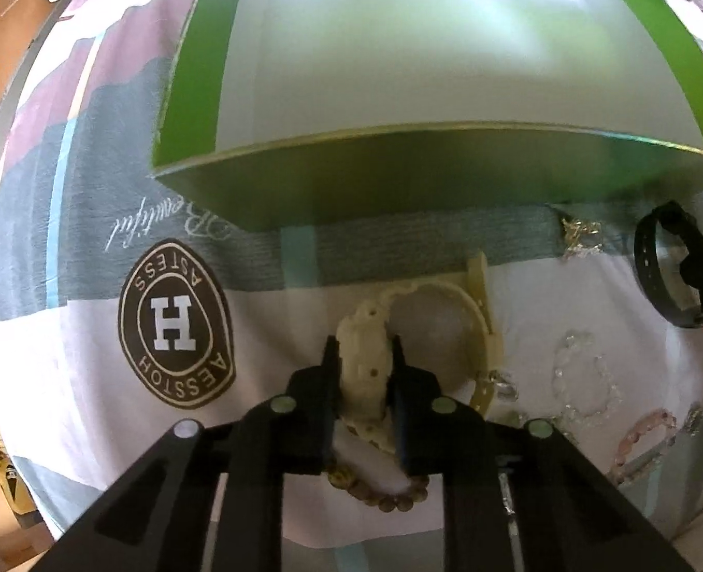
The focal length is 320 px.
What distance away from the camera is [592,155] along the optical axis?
0.070 meters

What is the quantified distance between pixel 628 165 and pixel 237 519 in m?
0.148

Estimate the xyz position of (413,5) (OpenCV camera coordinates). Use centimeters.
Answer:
(3.6, -16.9, 13.6)

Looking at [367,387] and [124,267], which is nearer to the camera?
[367,387]

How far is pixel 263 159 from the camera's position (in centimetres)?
6.8

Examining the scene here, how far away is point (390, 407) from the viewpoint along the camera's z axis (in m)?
0.096

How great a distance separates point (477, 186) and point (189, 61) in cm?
10.6

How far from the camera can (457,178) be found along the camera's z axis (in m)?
0.091

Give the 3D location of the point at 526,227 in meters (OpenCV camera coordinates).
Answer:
(0.079, -0.025, 0.127)

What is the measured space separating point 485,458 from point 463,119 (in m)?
0.140

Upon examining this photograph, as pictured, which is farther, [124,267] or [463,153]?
[124,267]

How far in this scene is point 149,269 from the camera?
139 mm

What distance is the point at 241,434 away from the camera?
0.068 metres

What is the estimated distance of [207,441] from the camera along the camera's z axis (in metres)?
0.070

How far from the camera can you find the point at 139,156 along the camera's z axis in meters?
0.143

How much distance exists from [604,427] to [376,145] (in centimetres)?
17.7

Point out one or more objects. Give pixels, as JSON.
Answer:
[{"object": "striped bedsheet", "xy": [76, 152]}]

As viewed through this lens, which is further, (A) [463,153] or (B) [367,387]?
(B) [367,387]
